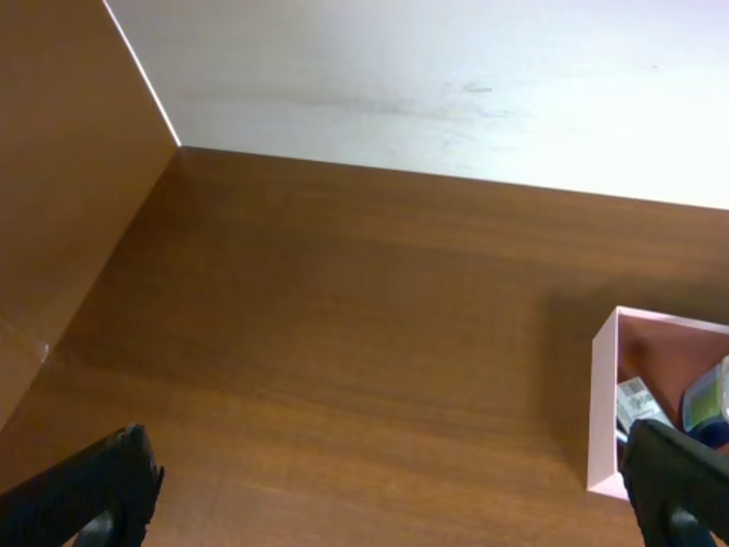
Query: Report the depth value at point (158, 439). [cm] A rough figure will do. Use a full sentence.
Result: The depth of point (158, 439) is 61cm.
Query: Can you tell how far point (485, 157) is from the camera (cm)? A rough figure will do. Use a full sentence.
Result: Point (485, 157) sits 77cm from the camera.
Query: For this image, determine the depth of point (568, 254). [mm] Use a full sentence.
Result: Point (568, 254) sits 706mm from the camera.
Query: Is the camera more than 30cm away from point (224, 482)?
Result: Yes
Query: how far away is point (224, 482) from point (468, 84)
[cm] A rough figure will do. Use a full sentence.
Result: Point (468, 84) and point (224, 482) are 59cm apart.
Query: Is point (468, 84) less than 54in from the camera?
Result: Yes
